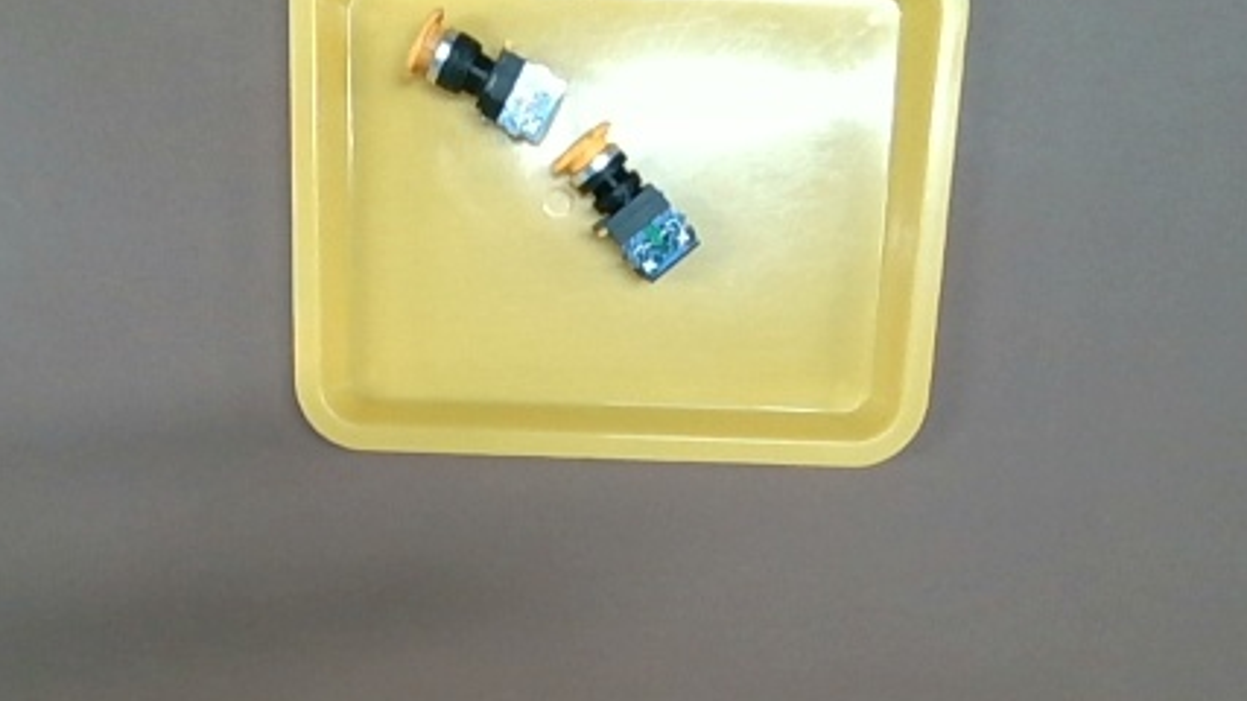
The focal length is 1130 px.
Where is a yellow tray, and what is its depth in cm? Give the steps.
Position in the image: (772, 71)
Edge pixels: (293, 187), (947, 198)
Size in pixels = √((947 − 293)² + (198 − 187)²) = 654 px
Physical size ≈ 33.5 cm
Depth = focal length × physical size / size in pixels = 1130 × 33.5 / 654 = 57.9 cm
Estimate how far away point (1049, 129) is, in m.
0.578
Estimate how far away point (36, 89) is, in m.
0.602
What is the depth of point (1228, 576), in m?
0.623
